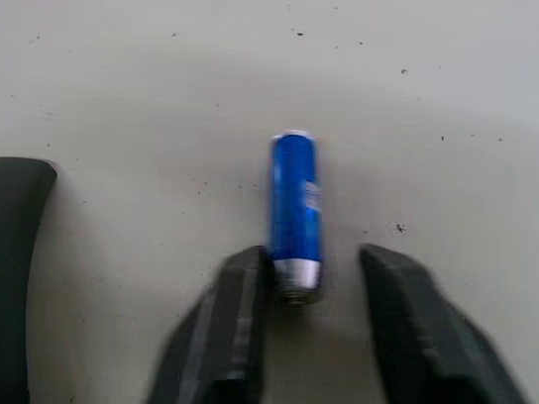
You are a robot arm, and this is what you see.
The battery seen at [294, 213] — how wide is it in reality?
1.3 centimetres

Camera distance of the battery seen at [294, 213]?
10.0 centimetres

